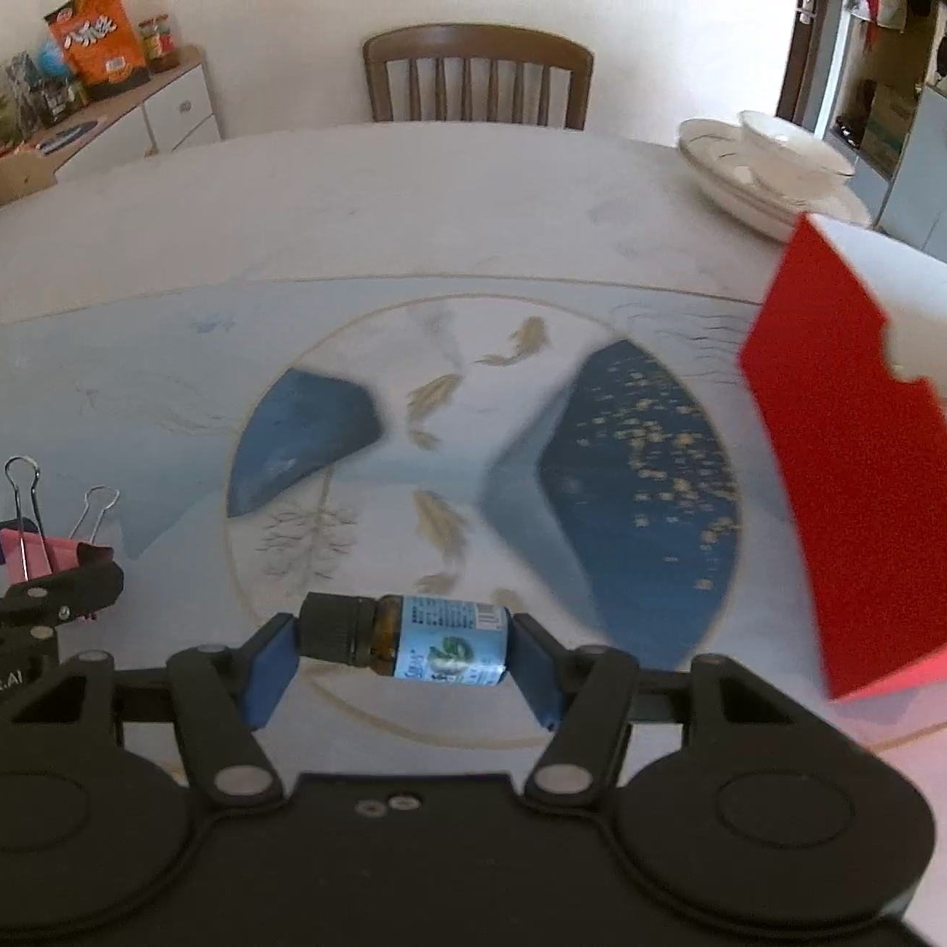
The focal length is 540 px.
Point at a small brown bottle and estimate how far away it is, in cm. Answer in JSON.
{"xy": [411, 637], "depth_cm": 13.0}
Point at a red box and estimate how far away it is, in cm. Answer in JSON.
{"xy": [854, 466], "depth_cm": 16.9}
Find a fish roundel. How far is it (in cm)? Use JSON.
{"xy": [475, 466], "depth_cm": 24.6}
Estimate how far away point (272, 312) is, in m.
0.316
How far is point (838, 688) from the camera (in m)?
0.166
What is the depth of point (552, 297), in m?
0.306
